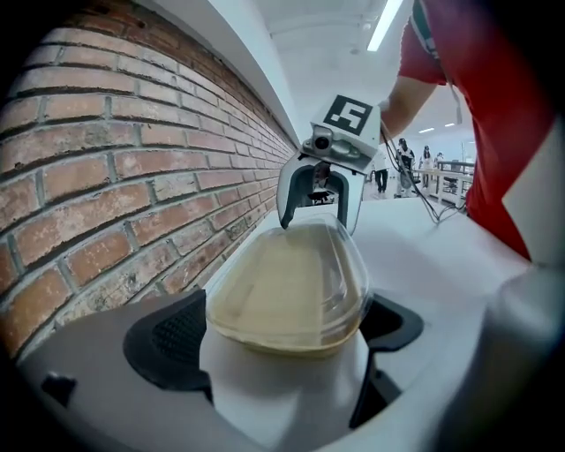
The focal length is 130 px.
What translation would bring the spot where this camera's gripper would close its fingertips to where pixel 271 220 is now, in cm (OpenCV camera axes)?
(-4.8, -7.5, 34.5)

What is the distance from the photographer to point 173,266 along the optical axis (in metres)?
0.219

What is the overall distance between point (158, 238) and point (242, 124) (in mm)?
608

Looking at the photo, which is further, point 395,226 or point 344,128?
point 395,226

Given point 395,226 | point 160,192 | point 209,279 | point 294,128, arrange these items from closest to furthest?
point 160,192, point 395,226, point 209,279, point 294,128

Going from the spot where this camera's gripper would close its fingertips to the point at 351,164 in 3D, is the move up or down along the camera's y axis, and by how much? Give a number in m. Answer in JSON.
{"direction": "up", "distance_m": 0.138}

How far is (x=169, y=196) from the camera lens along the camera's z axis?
223 millimetres

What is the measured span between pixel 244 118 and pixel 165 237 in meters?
0.663

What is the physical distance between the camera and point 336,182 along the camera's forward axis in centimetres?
18.7

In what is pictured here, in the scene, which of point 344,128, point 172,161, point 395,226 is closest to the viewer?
point 344,128

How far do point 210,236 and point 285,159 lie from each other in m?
1.376

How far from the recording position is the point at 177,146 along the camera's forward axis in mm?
231

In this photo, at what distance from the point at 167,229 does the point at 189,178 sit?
13.3cm

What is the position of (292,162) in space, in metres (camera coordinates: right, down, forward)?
(0.014, -0.094, 0.185)

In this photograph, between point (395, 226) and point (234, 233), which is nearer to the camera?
point (395, 226)

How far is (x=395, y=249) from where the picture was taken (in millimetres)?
206

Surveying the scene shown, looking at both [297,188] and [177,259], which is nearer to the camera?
[297,188]

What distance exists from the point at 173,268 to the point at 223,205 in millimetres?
238

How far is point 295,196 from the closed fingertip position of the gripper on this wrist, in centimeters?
13.3

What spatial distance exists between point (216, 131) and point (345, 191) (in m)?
0.455

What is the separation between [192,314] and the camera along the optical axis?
0.224 ft

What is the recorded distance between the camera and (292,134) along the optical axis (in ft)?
5.382

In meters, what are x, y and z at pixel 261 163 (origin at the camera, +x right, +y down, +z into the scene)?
(-0.125, -0.368, 0.732)

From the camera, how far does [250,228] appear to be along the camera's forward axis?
0.555 meters

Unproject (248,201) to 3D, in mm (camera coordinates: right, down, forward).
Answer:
(-148, -107, 557)

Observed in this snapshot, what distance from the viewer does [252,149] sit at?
630 mm

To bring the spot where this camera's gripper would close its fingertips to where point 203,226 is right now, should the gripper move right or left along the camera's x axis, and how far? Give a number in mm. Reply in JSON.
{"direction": "left", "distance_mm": 211}
